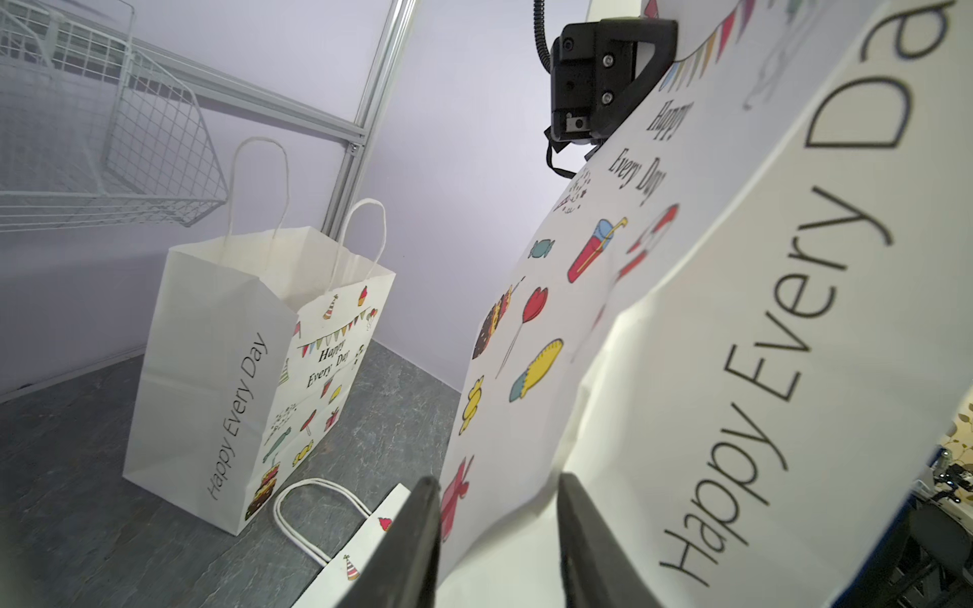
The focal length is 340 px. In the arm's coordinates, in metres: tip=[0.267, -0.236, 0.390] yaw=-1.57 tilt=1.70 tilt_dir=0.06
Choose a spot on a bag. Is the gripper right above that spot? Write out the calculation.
Bag: at (268, 307)
Where the gripper would land: (463, 542)
Offset right in the picture ≈ -0.179 m
Offset up in the picture ≈ 0.226 m
Picture right, in the arm's axes = (cos(yaw), sin(yaw)) = (cos(-1.57), sin(-1.57)) = (0.001, -1.000)
Picture up, in the arm's axes = (-sin(yaw), cos(yaw)) = (1.000, 0.001)
Move = offset right × picture right + offset up × picture up = -0.179 × (0.001, -1.000) + 0.226 × (1.000, 0.001) = (0.226, 0.179) m
Target = tip + move = (0.267, -0.236) + (0.226, 0.179) = (0.493, -0.057) m
Distance to move = √(0.226² + 0.179²) = 0.288 m
Lined up (within 0.02 m)? 0.288 ≥ 0.02, so no
